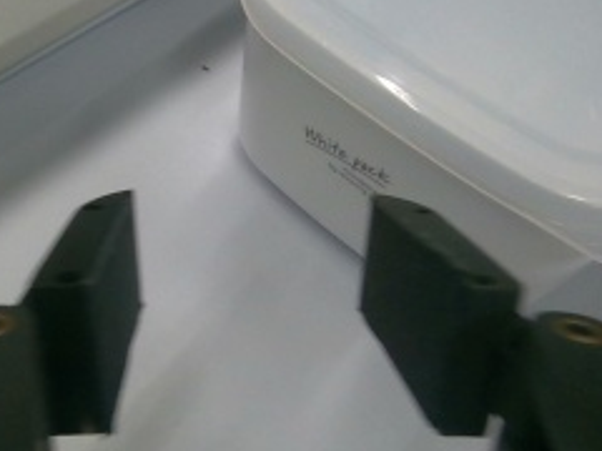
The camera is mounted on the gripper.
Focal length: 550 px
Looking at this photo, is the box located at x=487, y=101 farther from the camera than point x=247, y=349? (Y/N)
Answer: N
